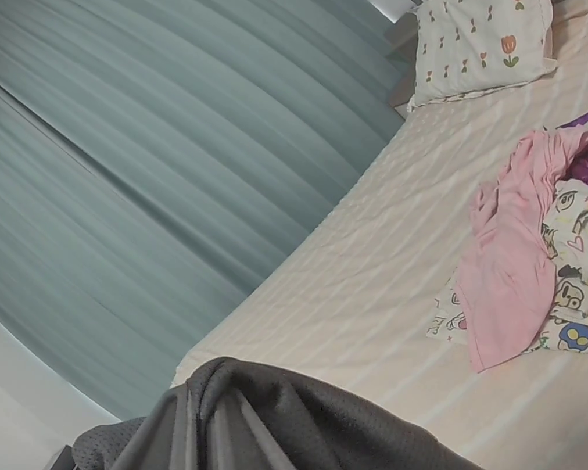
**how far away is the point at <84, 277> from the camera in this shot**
1.63m.

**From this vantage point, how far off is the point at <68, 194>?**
1.46m.

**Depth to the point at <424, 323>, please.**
0.53m.

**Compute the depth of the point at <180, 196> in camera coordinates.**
1.54m.

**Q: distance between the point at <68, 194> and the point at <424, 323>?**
1.87m.

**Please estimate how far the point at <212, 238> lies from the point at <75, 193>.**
0.89m.

